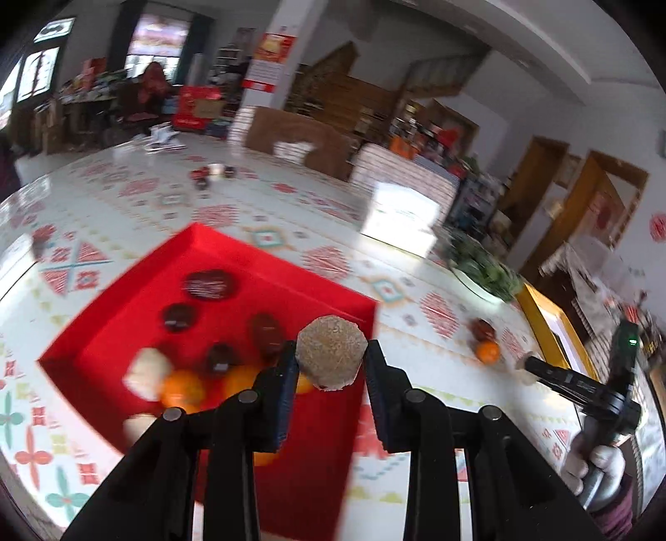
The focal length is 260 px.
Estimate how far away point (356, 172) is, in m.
0.891
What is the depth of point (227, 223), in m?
0.347
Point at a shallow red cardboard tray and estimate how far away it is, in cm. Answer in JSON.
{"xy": [301, 487], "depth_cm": 13.5}
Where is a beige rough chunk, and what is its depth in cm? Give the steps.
Position in the image: (331, 346)
Edges: (296, 341), (360, 363)
Size in pixels = sqrt((360 - 296)^2 + (363 - 341)^2) = 68 px
True size ≈ 3.0 cm
Distance from the camera = focal length * true size / size in pixels = 260 * 3.0 / 68 = 11.5 cm
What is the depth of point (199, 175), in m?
0.412
